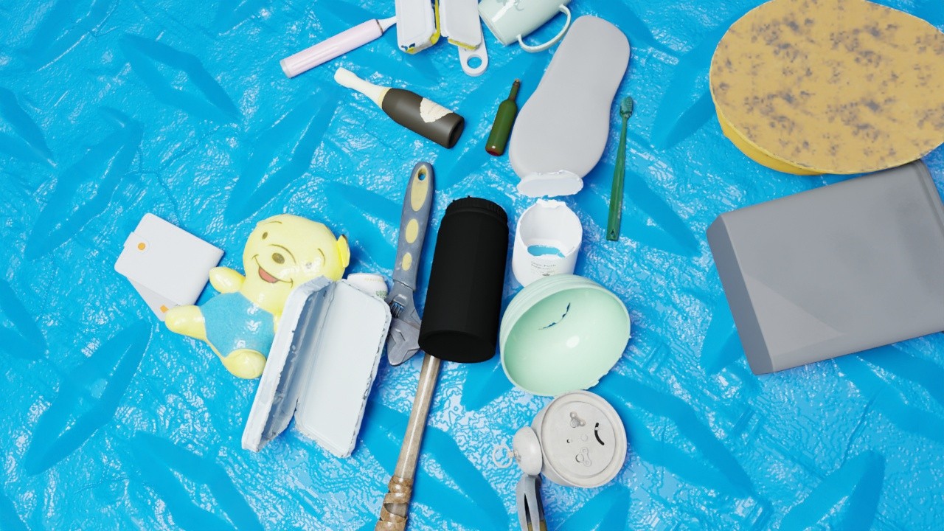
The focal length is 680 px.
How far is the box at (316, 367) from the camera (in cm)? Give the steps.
Edges: (311, 279), (259, 450)
True size parallel to the image plane ≈ 20.2 cm
Apparent size = √((311 − 259)² + (450 − 279)²) = 179 px
Depth = focal length × true size ÷ apparent size = 680 × 20.2 ÷ 179 = 76.7 cm
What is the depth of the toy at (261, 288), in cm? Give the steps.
Edges: (322, 223), (214, 351)
True size parallel to the image plane ≈ 20.6 cm
Apparent size = √((322 − 214)² + (351 − 223)²) = 167 px
Depth = focal length × true size ÷ apparent size = 680 × 20.6 ÷ 167 = 83.9 cm
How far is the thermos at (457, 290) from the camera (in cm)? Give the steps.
Edges: (478, 197), (454, 361)
True size parallel to the image plane ≈ 19.3 cm
Apparent size = √((478 − 454)² + (361 − 197)²) = 166 px
Depth = focal length × true size ÷ apparent size = 680 × 19.3 ÷ 166 = 79.1 cm
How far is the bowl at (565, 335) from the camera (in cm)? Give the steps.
Edges: (499, 335), (630, 335)
True size parallel to the image plane ≈ 14.9 cm
Apparent size = 630 − 499 = 131 px
Depth = focal length × true size ÷ apparent size = 680 × 14.9 ÷ 131 = 77.3 cm
